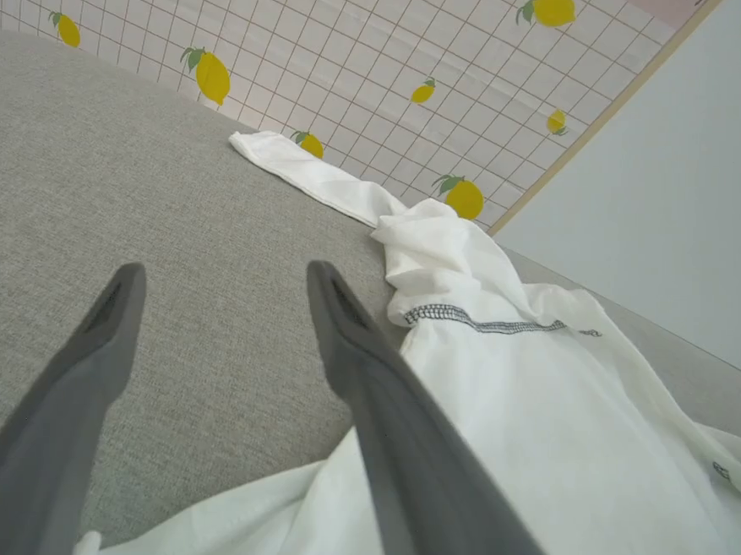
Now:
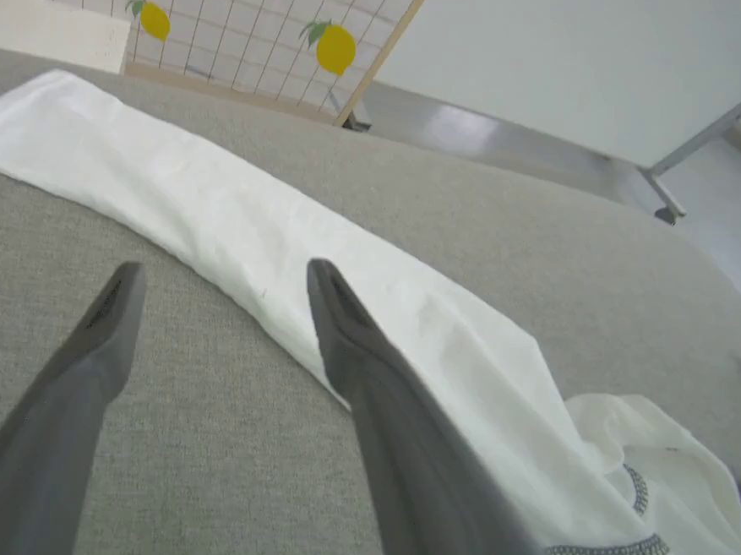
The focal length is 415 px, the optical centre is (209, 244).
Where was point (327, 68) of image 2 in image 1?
[457, 213]
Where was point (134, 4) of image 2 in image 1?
[299, 134]
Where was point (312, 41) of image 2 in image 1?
[443, 191]
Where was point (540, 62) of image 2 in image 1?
[665, 258]
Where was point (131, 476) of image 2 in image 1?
hidden
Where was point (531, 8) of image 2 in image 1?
[658, 205]
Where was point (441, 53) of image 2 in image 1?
[562, 229]
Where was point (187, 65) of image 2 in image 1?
hidden
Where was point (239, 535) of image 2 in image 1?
hidden
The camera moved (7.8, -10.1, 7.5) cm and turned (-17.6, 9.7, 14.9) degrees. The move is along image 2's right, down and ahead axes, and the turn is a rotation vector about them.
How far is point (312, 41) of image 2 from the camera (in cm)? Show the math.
Match in image 1: (443, 191)
Lens distortion: small
Corrected for the turn = (443, 191) rotated by (17.6, -9.7, -14.9) degrees = (340, 9)
Parallax in y = 9 - 41 = -32 px
Pixels from centre = 9 - 244 = -235 px
Depth = (focal length · move down - pixels from centre · move ahead) / parallax = (415 · (-10.1) - (-235) · 7.5) / (-32) = (-4191.5 - (-1762.5)) / (-32) = -2429 / (-32) = 75.9 cm
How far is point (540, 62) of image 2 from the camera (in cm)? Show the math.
Match in image 1: (665, 258)
Lens distortion: too large to triangulate
Depth by eye ≈ 97.3 cm
